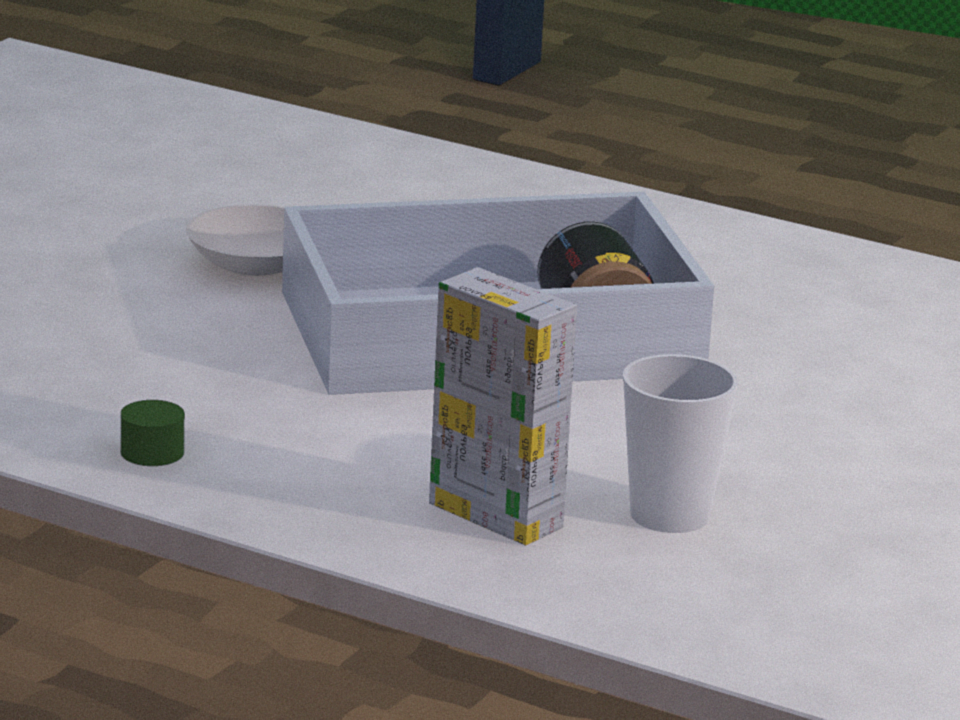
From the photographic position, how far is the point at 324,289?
2.63 m

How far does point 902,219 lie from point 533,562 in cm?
261.2

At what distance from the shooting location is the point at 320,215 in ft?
9.12

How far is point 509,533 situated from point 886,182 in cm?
272.0

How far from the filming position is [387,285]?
2.82 meters

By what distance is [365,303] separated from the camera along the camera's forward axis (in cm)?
261.0

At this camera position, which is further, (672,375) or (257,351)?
(257,351)

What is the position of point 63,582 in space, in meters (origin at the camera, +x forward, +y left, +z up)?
(3.809, 0.457, -0.244)

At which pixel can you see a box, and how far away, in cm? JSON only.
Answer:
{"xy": [502, 404], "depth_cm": 239.4}

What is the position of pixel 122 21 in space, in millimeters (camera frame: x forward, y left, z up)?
(5564, 573, 543)

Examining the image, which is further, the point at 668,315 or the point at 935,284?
the point at 935,284

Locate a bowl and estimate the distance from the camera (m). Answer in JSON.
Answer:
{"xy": [241, 238], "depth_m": 2.893}

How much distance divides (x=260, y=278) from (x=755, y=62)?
9.141ft

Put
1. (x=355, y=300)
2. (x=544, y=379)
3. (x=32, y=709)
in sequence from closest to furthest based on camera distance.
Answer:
1. (x=544, y=379)
2. (x=355, y=300)
3. (x=32, y=709)

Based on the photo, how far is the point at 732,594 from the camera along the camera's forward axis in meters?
2.37

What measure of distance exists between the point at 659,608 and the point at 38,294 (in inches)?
26.97

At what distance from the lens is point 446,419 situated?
7.991 feet

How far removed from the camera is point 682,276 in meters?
2.72

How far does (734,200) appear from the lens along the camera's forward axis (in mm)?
4963
